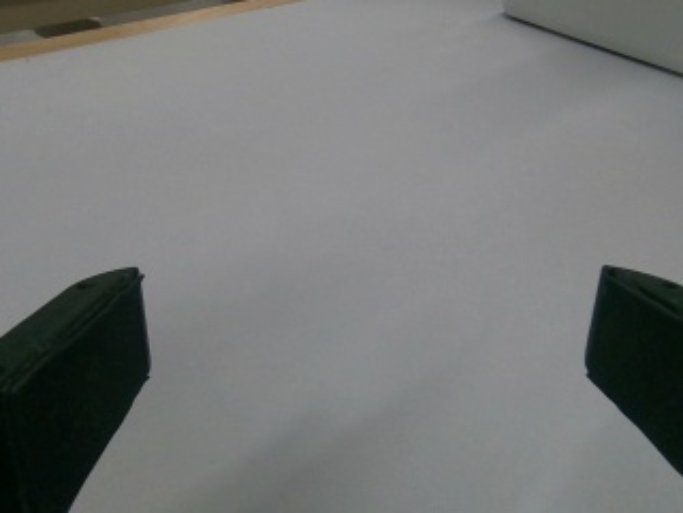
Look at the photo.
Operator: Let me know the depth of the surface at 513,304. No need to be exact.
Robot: 18 cm.
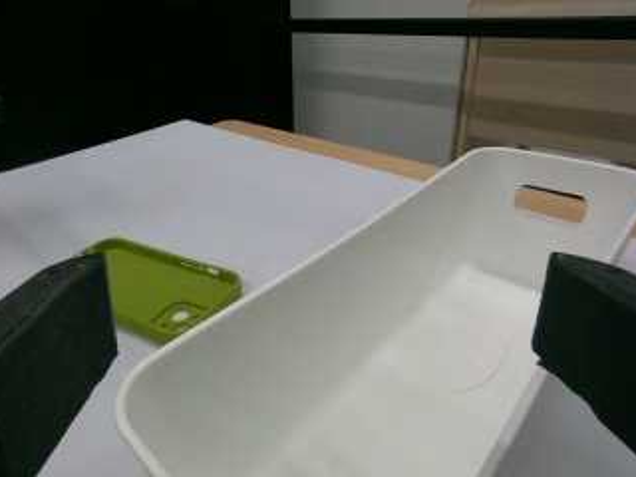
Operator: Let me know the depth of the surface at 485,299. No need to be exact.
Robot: 30 cm.
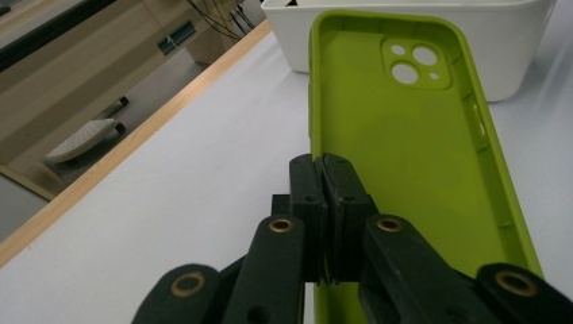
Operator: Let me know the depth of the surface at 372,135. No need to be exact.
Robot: 11 cm.
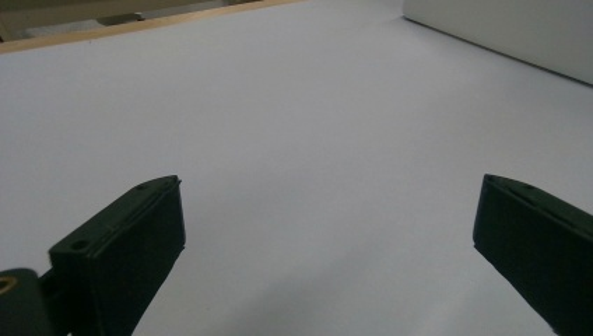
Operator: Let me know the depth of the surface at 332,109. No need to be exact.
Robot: 25 cm.
